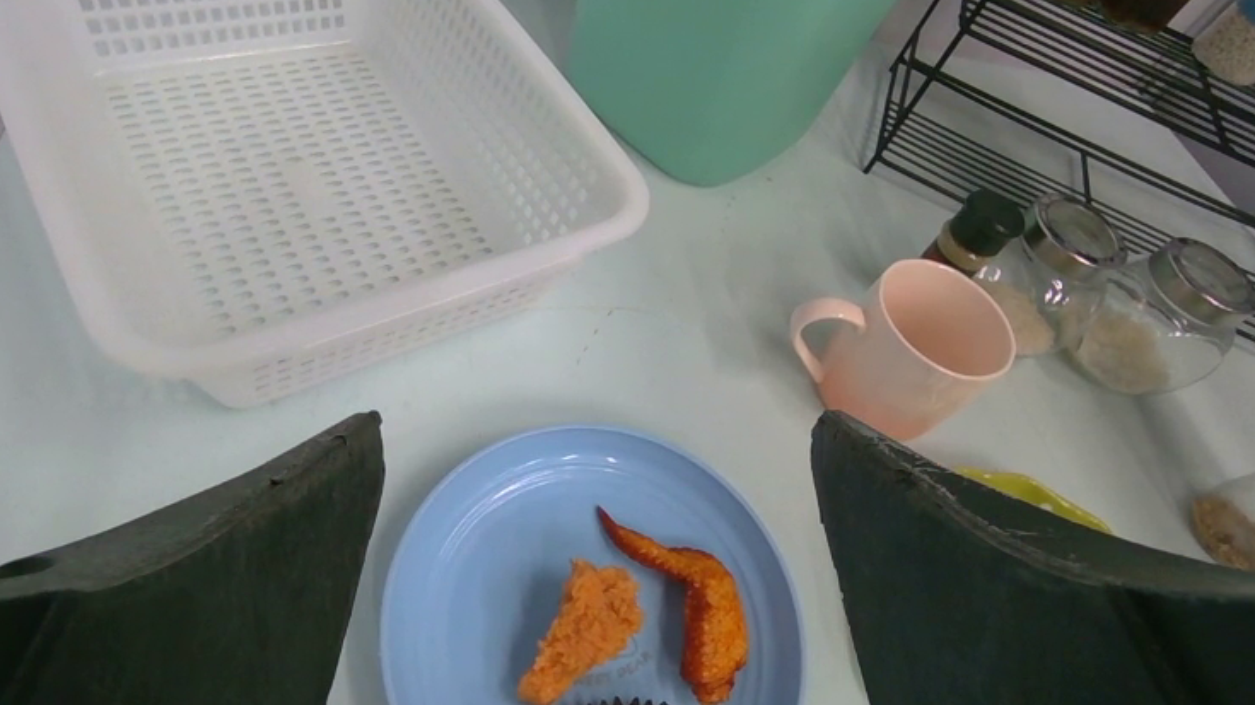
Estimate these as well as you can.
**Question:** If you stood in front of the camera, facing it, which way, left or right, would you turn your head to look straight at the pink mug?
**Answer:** Left

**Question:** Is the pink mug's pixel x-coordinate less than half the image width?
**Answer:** No

